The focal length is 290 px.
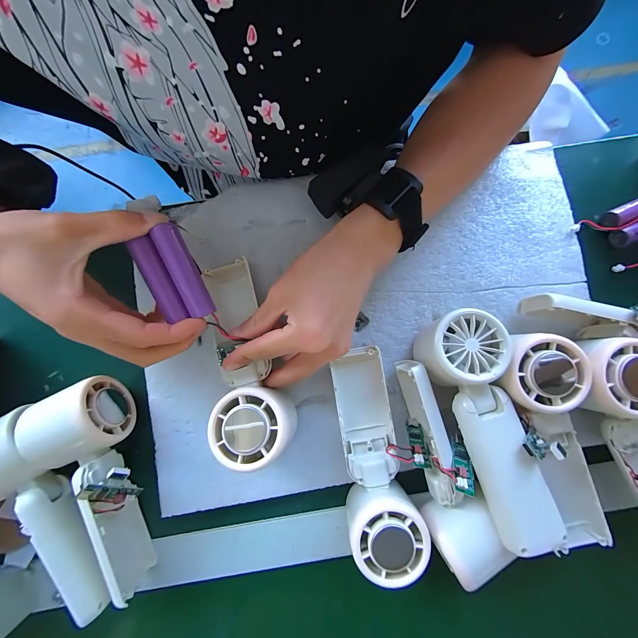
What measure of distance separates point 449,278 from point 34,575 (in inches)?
17.64

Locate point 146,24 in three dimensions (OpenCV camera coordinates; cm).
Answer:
(-9.9, -16.8, 16.3)

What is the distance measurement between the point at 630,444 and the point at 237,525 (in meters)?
0.326

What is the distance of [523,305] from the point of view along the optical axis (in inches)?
9.84

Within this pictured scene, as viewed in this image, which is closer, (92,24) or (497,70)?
(92,24)

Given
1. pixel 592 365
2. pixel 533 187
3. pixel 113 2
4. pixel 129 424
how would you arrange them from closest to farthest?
pixel 113 2, pixel 592 365, pixel 129 424, pixel 533 187

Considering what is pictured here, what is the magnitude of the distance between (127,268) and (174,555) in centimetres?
25.6

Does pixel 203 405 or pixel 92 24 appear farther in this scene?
pixel 203 405

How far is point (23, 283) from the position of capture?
160mm

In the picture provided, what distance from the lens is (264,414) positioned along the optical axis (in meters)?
0.200

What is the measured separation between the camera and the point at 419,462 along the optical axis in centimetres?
21.7

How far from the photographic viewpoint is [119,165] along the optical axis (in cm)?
105.6

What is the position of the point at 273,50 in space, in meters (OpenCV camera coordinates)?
(-0.028, -0.166, 0.177)

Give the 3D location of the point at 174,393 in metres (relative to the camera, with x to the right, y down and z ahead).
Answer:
(-0.127, 0.066, 0.252)

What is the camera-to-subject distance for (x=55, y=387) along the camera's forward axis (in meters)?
0.260

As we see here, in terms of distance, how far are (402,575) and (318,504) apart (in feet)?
0.268

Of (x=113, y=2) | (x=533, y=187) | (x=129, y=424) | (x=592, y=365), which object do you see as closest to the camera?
(x=113, y=2)

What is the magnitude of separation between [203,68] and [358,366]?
0.801ft

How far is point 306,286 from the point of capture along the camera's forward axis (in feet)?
0.633

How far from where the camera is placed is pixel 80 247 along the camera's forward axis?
16.8cm

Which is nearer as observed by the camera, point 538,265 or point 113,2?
point 113,2

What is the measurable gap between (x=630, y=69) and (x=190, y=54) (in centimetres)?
176.6

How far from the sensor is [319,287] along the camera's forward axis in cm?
18.9
